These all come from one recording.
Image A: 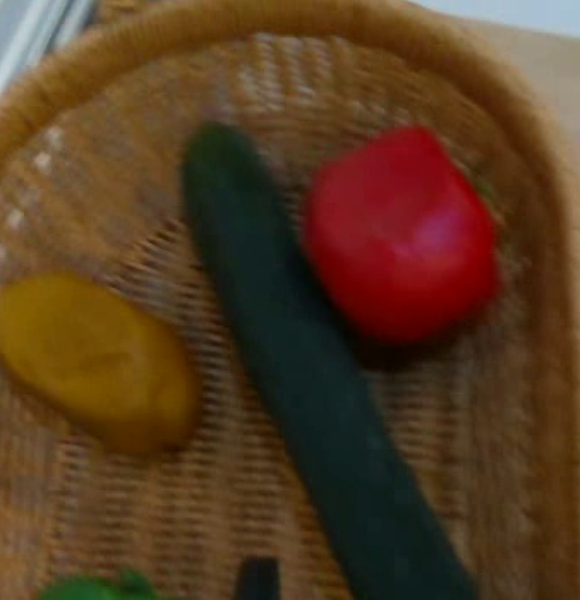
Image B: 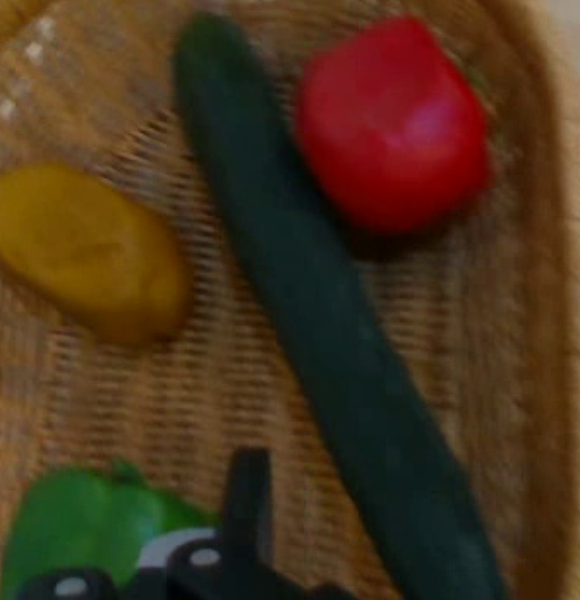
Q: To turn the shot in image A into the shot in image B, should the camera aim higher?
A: No.
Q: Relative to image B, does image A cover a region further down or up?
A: Up.
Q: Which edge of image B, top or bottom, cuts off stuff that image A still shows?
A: Top.
